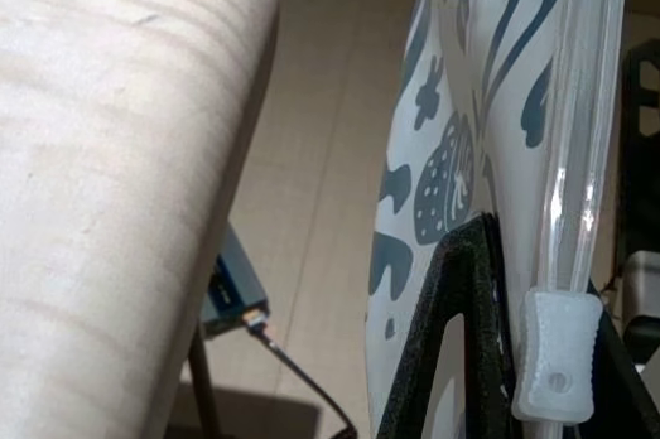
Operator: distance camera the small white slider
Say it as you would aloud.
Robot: nine centimetres
